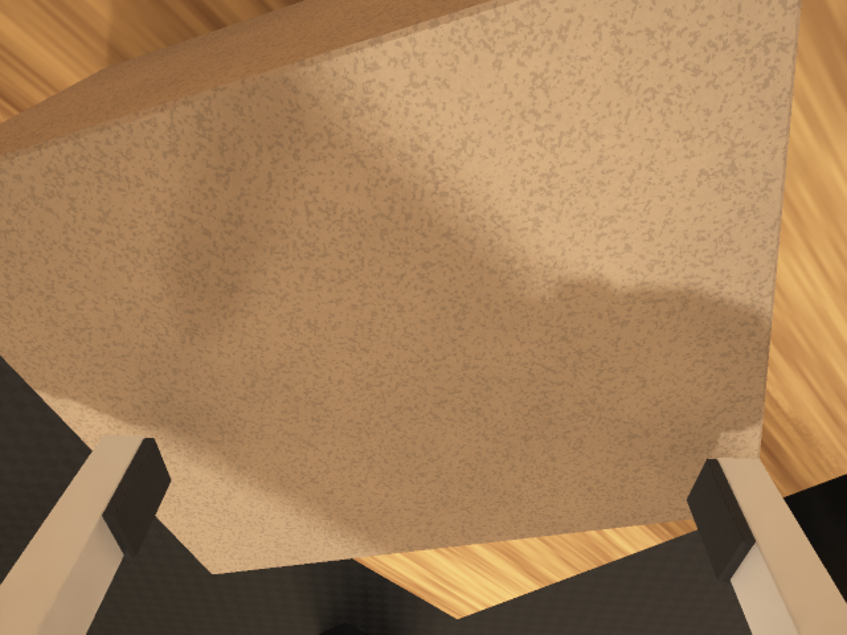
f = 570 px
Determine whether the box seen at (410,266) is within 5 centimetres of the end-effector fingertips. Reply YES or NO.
YES
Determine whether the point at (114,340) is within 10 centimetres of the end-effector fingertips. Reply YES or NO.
YES
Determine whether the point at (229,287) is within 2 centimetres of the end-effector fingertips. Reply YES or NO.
NO
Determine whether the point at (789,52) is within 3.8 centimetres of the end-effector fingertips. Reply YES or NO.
NO
